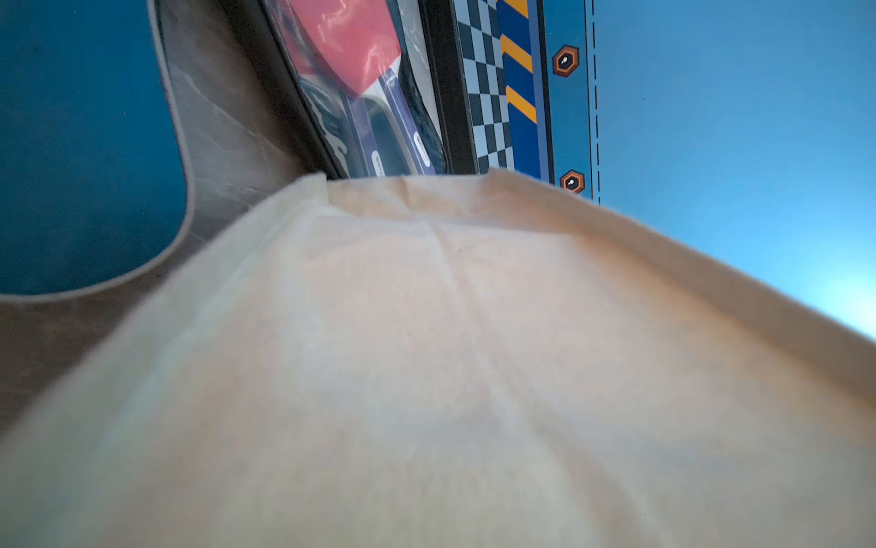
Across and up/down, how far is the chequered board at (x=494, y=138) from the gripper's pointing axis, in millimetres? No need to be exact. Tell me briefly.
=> Move the gripper 94 millimeters right and 47 millimeters up.
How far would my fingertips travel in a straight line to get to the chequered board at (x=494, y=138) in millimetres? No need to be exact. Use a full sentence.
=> The straight-line distance between the gripper tips and the chequered board at (x=494, y=138) is 426 millimeters.
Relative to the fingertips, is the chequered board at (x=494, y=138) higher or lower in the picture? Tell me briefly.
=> In the picture, the chequered board at (x=494, y=138) appears higher than the fingertips.
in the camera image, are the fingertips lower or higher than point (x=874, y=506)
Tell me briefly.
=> The fingertips are higher in the camera image.
